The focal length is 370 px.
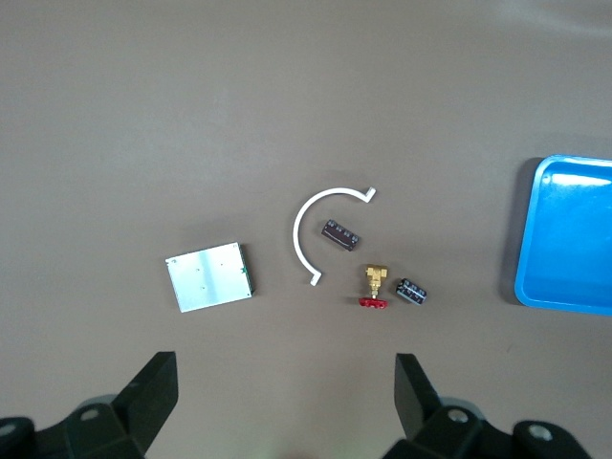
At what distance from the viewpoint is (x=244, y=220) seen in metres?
0.665

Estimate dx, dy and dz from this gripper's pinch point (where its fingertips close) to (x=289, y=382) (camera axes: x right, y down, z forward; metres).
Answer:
(-0.027, 0.220, 0.535)

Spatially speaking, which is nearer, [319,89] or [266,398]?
[319,89]

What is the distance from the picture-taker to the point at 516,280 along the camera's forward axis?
64.0 cm

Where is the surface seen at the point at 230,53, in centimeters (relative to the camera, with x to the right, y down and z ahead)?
(-13.4, -31.0, 63.2)

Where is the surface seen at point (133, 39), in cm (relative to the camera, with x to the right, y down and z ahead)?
(-30.2, -33.4, 63.2)

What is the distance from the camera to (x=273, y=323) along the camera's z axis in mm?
687

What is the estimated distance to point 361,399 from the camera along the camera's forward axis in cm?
70.1

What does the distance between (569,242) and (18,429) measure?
0.781 meters

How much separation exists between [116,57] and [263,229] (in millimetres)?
391

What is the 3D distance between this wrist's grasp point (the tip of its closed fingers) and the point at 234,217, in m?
0.523

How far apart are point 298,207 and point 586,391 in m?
0.642

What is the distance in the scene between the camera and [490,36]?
0.623 m

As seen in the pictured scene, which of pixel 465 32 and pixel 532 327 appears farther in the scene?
pixel 532 327

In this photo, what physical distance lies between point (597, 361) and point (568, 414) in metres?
0.114

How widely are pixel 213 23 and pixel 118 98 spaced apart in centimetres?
21.2

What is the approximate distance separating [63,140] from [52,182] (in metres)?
0.079

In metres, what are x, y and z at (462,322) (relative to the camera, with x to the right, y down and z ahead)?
(0.283, 0.165, 0.681)

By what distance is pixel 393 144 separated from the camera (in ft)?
2.120

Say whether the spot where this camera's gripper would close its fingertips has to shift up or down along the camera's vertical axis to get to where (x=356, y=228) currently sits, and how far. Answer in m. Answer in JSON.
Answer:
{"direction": "up", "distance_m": 0.072}

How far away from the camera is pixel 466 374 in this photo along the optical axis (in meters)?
0.693

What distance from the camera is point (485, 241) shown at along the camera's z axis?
663 mm

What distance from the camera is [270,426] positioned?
71.0 centimetres

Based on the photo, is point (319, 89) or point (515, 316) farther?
point (515, 316)

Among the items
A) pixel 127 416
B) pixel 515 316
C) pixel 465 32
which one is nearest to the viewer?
pixel 127 416

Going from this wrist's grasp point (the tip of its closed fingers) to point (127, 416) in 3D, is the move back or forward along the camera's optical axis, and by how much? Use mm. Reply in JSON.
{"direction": "back", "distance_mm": 51}

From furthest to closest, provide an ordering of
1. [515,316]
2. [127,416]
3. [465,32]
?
[515,316], [465,32], [127,416]
